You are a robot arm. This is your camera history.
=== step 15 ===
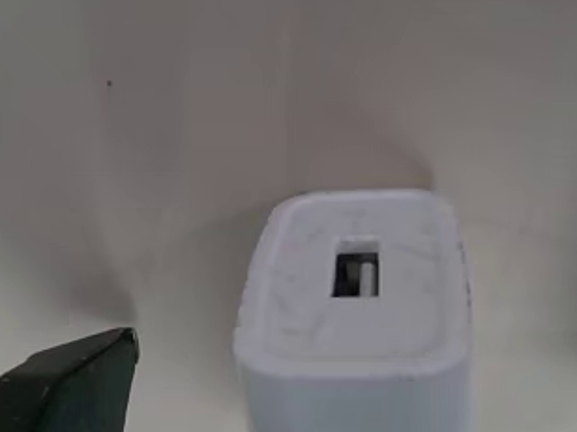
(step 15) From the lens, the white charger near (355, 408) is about 7.2 cm away.
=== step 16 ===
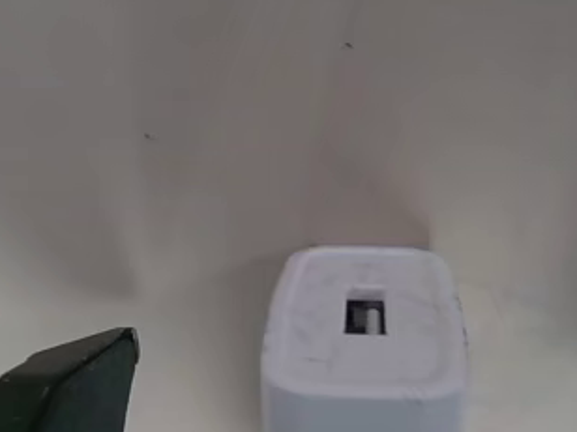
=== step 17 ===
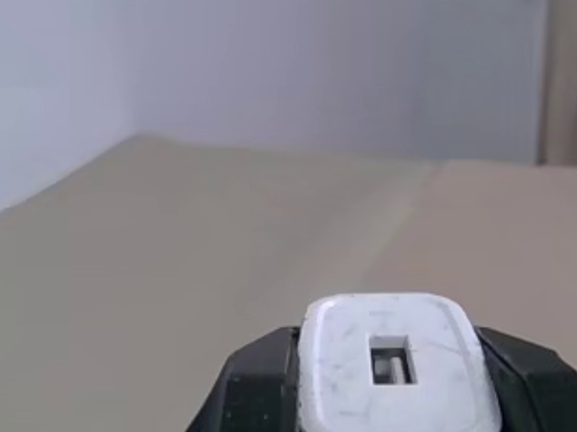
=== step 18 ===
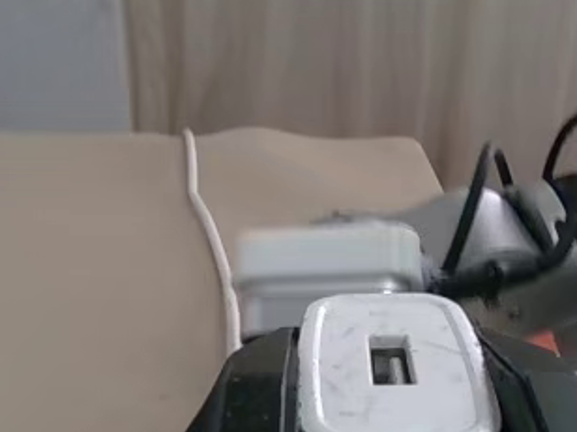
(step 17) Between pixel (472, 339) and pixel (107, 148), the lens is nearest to pixel (472, 339).
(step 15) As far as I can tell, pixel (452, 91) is 9.2 cm from the camera.
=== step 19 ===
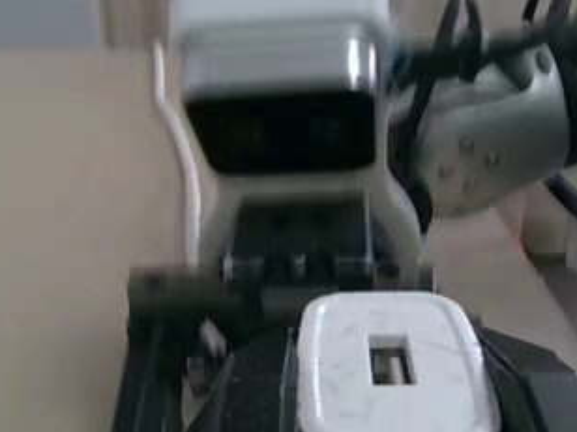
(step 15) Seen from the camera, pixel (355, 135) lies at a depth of 9.5 cm.
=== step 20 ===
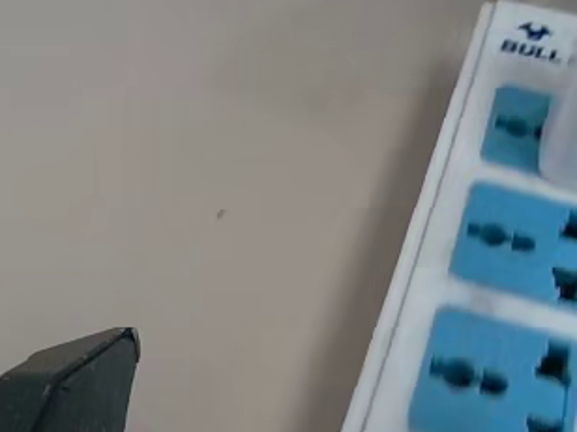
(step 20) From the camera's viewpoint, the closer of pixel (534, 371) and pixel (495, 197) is pixel (534, 371).
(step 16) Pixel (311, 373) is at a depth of 7.9 cm.
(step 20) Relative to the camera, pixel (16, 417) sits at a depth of 6.9 cm.
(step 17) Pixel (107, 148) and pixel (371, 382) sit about 84.3 cm from each other.
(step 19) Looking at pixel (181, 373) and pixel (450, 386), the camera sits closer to pixel (450, 386).
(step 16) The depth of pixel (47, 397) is 7.3 cm.
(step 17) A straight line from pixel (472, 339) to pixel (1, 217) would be 74.7 cm long.
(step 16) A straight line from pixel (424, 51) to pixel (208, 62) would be 2.8 cm long.
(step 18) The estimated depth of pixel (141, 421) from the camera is 31.6 cm.
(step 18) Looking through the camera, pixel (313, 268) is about 16.9 cm away.
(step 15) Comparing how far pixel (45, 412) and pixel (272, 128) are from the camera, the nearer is pixel (45, 412).
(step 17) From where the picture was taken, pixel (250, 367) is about 8.0 cm away.
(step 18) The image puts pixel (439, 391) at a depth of 7.9 cm.
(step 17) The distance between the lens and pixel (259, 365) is 8.1 cm.
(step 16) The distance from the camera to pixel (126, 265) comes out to 11.2 cm.
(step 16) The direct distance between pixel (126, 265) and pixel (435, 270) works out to 4.7 cm.
